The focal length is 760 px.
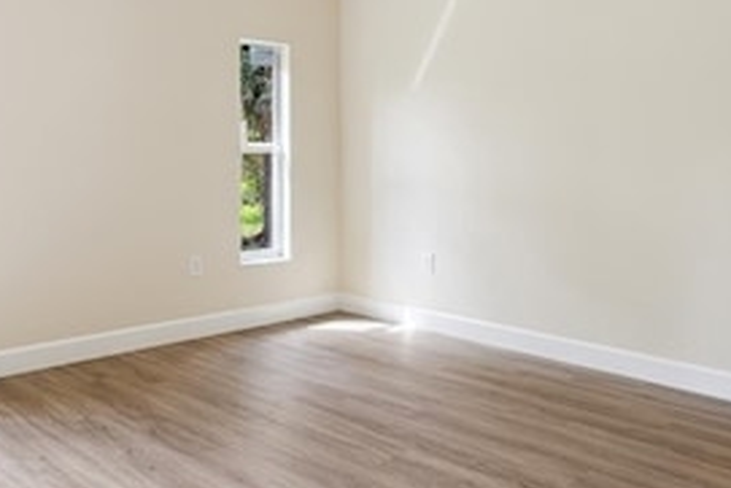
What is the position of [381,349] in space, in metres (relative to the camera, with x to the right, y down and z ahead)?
(0.10, 0.63, 4.89)

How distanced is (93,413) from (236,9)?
2798mm

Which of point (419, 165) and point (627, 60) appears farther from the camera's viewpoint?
point (419, 165)

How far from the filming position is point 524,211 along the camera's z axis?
186 inches

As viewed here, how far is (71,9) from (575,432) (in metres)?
3.52

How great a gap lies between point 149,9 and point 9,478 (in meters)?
2.87

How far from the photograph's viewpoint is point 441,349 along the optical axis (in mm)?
4899

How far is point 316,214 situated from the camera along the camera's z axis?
5757 millimetres

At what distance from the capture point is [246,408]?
150 inches

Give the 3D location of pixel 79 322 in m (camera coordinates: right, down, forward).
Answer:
(-1.69, 0.44, 4.55)

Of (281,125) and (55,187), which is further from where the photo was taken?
(281,125)

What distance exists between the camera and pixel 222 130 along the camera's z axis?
5.12 m

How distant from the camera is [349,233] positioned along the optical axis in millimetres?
5891

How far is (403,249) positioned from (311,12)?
6.18 ft

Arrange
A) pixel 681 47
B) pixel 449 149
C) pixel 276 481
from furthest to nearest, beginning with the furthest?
pixel 449 149 → pixel 681 47 → pixel 276 481

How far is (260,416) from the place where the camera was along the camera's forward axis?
146 inches

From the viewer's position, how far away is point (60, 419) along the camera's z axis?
363 centimetres

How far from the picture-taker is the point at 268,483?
3003mm

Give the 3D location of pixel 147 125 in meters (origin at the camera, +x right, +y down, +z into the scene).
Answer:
(-1.38, -0.76, 4.73)

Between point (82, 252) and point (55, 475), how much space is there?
178cm

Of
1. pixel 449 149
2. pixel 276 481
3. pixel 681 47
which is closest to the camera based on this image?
pixel 276 481

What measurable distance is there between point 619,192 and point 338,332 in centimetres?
208
